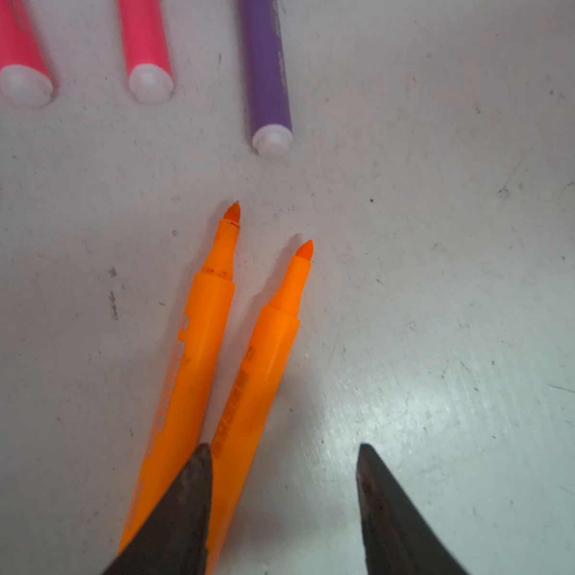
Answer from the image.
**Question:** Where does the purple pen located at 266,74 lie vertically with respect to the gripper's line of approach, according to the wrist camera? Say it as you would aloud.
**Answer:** up ten centimetres

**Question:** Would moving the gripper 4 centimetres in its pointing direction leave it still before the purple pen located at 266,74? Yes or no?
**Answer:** yes

